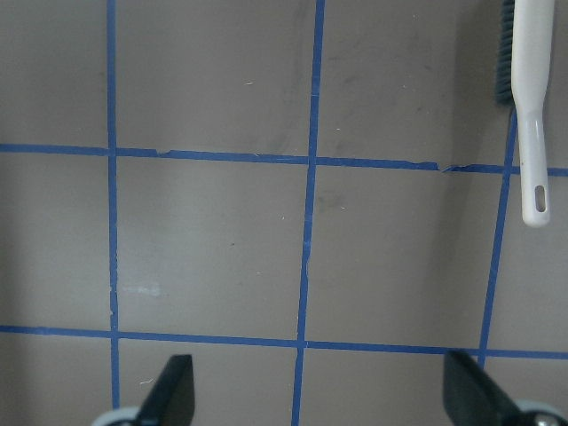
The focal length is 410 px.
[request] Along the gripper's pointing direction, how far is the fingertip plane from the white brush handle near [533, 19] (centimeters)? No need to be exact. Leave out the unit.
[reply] 29
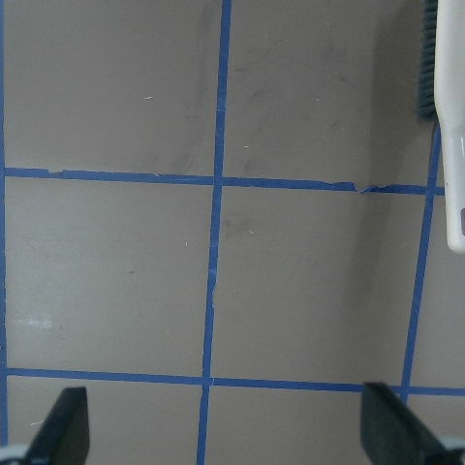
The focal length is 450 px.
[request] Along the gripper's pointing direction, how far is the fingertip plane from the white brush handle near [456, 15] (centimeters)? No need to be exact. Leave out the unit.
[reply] 29
